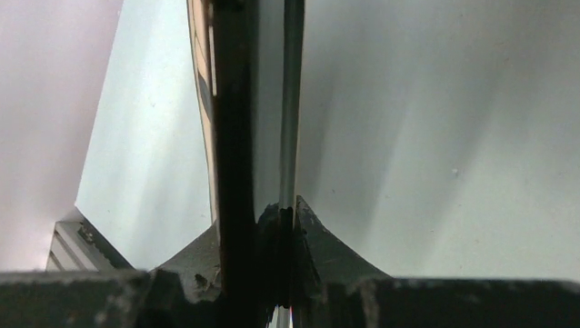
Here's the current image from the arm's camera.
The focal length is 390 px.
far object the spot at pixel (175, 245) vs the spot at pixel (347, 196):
The spot at pixel (175, 245).
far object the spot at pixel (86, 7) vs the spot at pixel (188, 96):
The spot at pixel (86, 7).
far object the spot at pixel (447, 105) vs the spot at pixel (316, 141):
The spot at pixel (316, 141).
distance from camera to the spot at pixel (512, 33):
176 millimetres.
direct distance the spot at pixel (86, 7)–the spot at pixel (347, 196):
424 millimetres.
